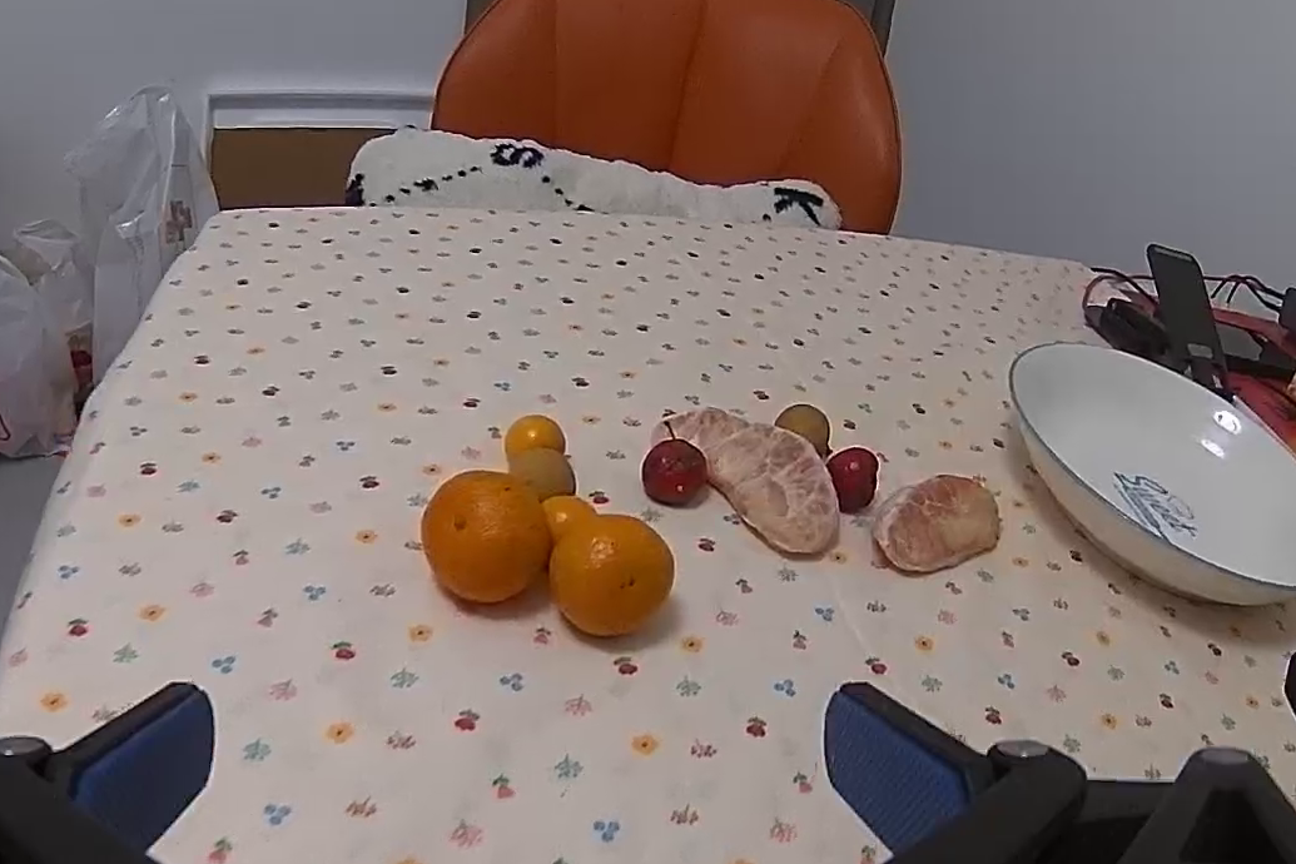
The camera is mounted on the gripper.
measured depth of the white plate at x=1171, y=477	42 centimeters
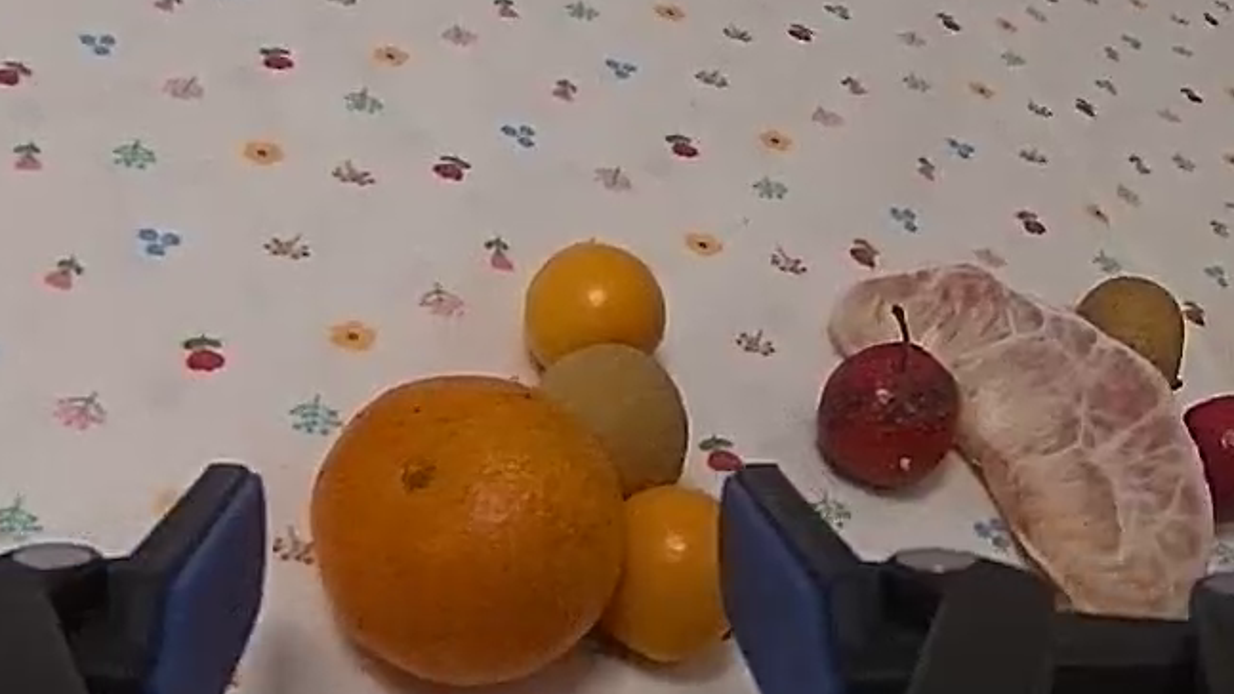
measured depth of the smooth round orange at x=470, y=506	17 centimeters
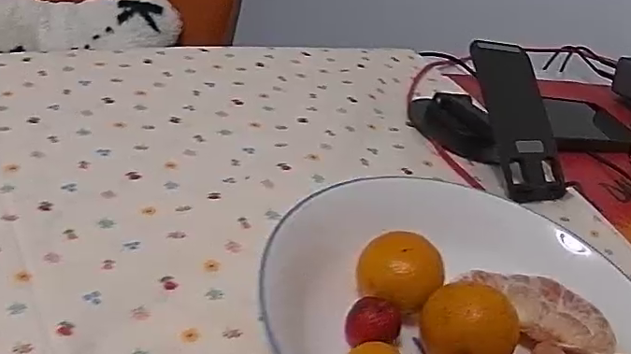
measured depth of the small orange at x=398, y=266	30 centimeters
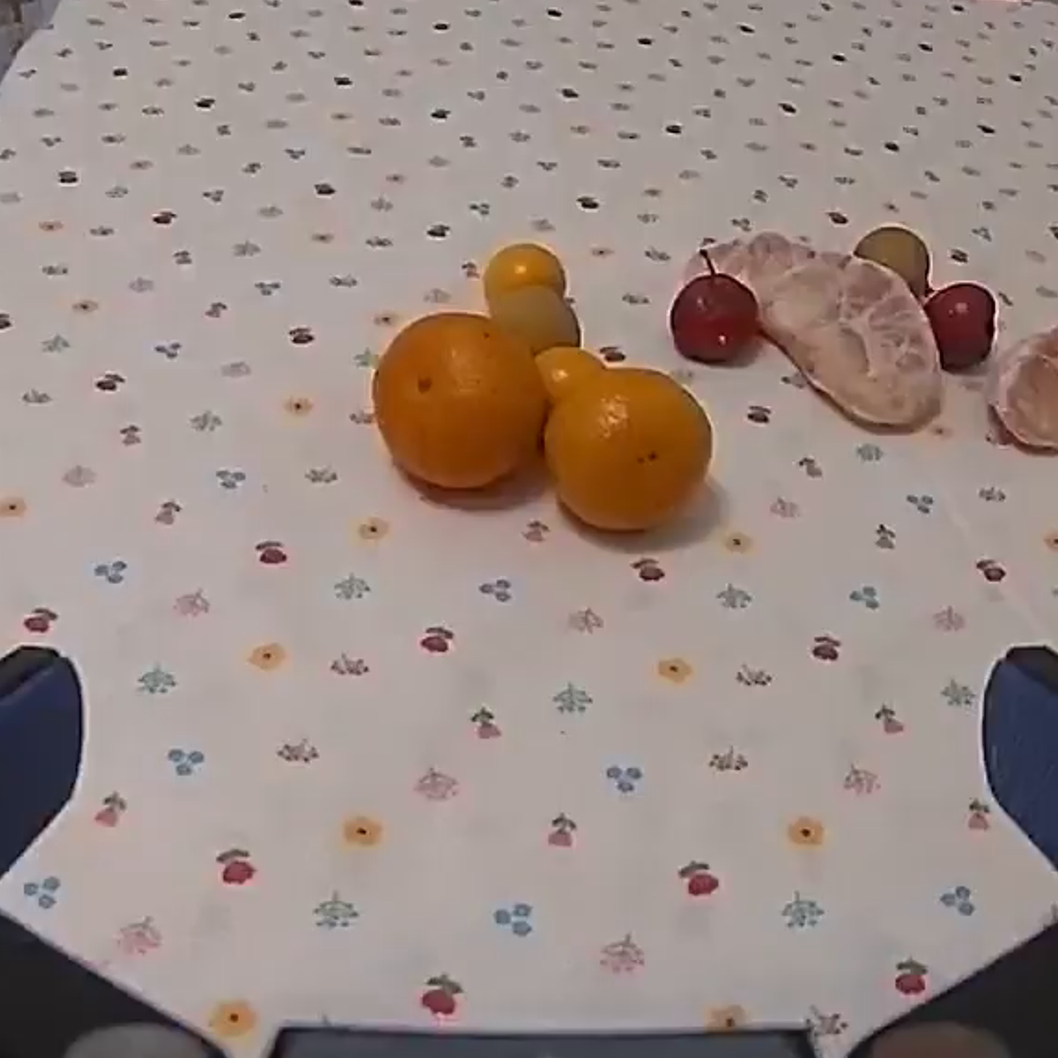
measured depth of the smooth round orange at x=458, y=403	32 centimeters
